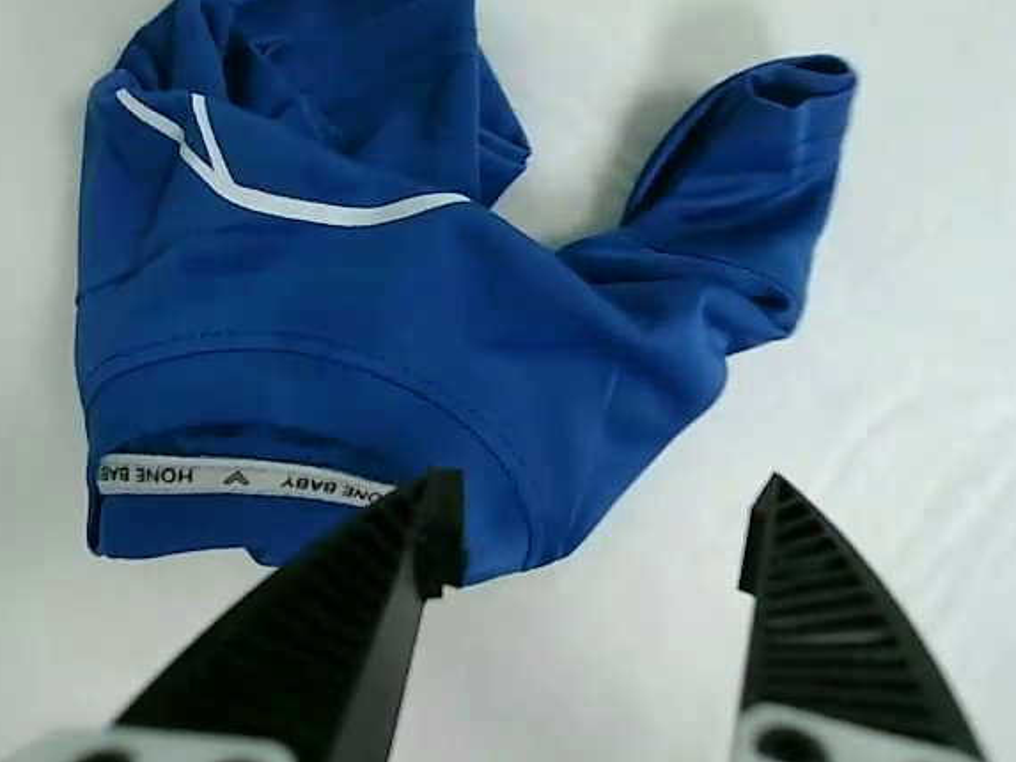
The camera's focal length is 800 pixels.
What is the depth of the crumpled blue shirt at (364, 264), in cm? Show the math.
Physical size ≈ 18.0 cm
Endpoints: (79, 244), (806, 296)
Size in pixels = √((806 - 79)² + (296 - 244)²) = 729 px
Distance from the camera = focal length · physical size / size in pixels = 800 · 18.0 / 729 = 19.8 cm
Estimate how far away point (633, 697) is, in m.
0.232
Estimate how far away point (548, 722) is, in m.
0.236
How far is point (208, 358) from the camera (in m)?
0.188
